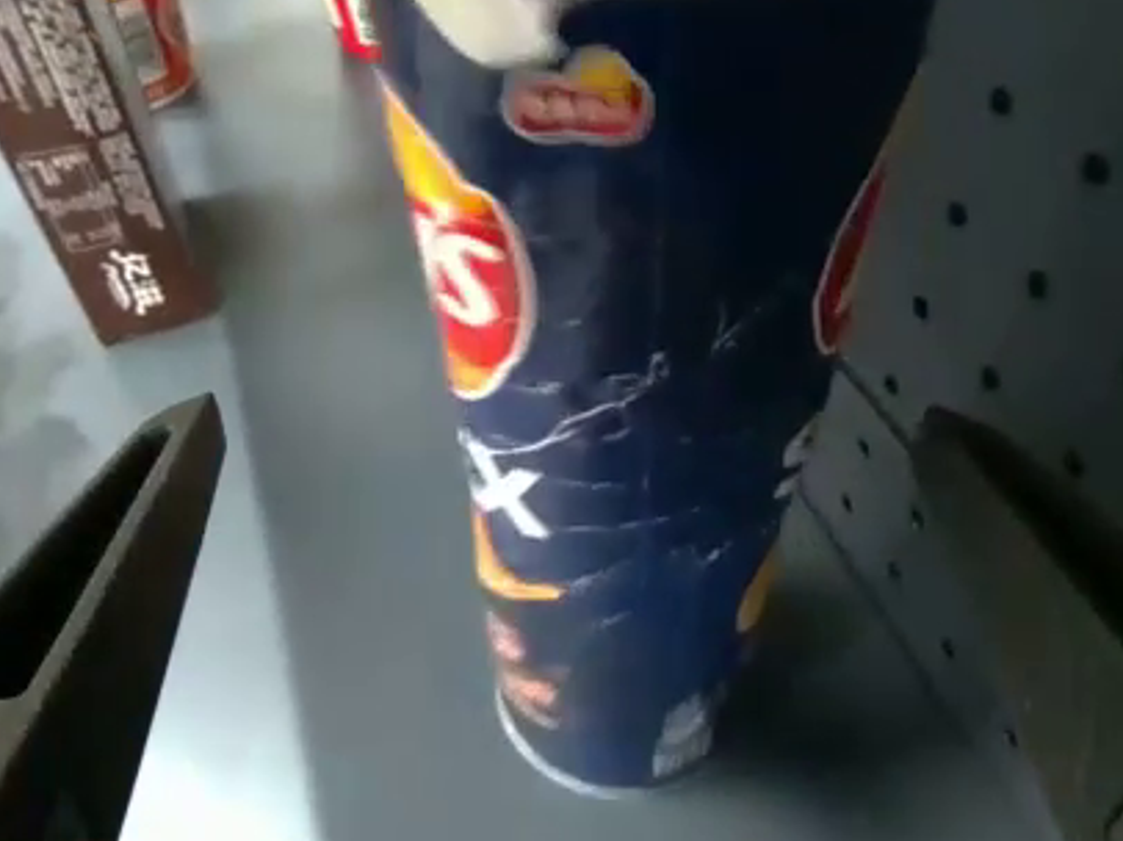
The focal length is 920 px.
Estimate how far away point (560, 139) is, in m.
0.10
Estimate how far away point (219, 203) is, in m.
0.44
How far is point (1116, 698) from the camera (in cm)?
8.2
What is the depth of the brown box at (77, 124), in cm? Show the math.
Actual span ≈ 4.9 cm
Endpoints: (8, 161), (140, 91)
Span in pixels = sqrt((140 - 8)^2 + (161 - 91)^2) = 149 px
Distance from the camera = focal length * actual span / span in pixels = 920 * 4.9 / 149 = 30.3 cm
